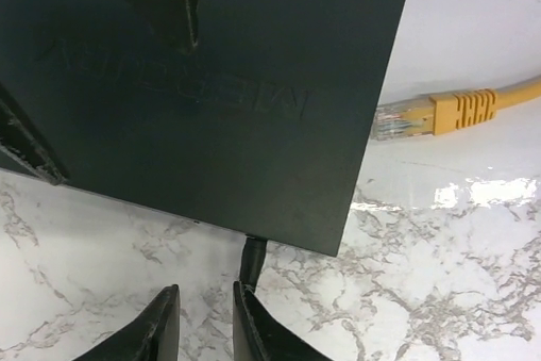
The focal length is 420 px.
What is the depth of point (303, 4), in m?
0.148
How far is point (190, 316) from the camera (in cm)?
17.8
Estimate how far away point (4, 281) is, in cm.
19.1
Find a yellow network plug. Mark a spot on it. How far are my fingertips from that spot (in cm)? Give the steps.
Where the fingertips would meet: at (204, 296), depth ≈ 14.9 cm
Yellow network plug: at (438, 114), depth ≈ 15.4 cm
Forward = object depth - fingertip depth = 15.4 - 14.9 = 0.5 cm
Right of the fingertips ≈ 8.7 cm
Down from the fingertips ≈ -6.7 cm
Straight-line distance = √(forward² + right² + down²) = √(0.5² + 8.7² + (-6.7)²) = 11.0 cm
